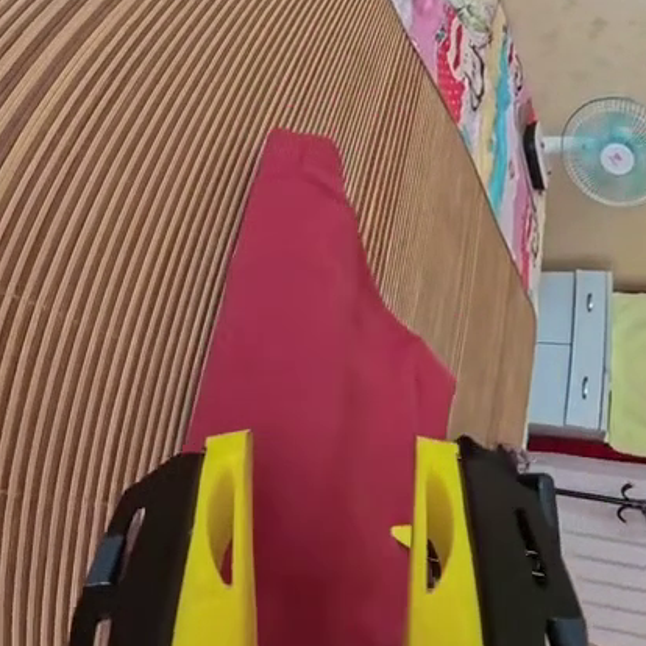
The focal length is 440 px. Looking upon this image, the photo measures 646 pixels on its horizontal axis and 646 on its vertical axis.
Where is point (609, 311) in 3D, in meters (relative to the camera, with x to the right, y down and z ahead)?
(1.765, -0.168, 2.436)

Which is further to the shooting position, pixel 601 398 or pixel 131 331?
pixel 601 398

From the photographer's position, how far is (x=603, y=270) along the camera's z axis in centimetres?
259.2

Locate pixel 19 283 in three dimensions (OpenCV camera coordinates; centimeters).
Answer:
(-17.8, -3.4, 23.1)

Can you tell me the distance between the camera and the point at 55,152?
0.814 feet

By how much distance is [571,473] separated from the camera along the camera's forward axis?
2.623 meters

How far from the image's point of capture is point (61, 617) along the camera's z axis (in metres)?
0.214

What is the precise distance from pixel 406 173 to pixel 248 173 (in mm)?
377

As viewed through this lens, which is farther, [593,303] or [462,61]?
[593,303]

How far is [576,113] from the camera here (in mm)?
1475

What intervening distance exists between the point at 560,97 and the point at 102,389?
6.885 feet

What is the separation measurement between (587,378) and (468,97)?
1.992 metres

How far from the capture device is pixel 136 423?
11.55 inches

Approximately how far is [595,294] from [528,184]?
4.508 ft

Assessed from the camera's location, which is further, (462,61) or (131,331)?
(462,61)

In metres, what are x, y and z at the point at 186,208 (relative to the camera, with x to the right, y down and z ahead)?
(-0.107, -0.094, 0.345)

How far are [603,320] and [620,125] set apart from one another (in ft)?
4.653

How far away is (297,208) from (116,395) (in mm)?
243

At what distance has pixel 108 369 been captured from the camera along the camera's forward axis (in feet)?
0.918

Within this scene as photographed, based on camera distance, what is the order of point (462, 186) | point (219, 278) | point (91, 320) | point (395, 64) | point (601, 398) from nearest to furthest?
point (91, 320) < point (219, 278) < point (395, 64) < point (462, 186) < point (601, 398)

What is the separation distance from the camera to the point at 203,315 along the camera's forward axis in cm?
35.6

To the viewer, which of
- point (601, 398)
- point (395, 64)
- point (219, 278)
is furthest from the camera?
point (601, 398)

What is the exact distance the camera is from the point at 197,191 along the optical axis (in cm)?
35.5
